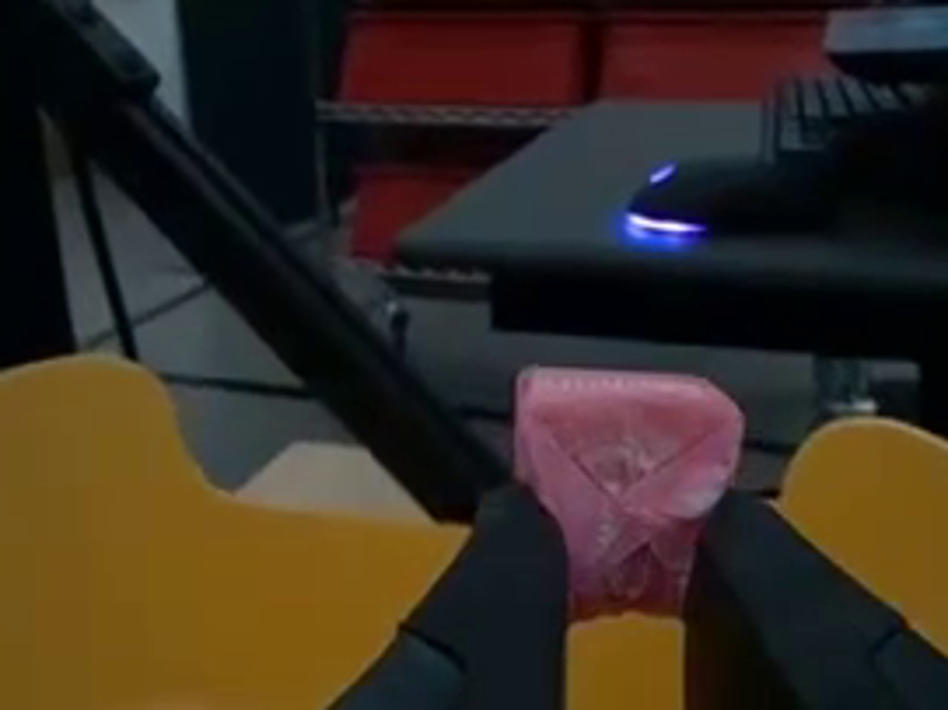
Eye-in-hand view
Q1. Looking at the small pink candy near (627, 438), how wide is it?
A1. 1.6cm

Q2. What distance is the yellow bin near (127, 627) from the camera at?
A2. 34.5cm

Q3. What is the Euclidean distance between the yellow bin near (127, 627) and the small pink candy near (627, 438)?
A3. 28.6cm

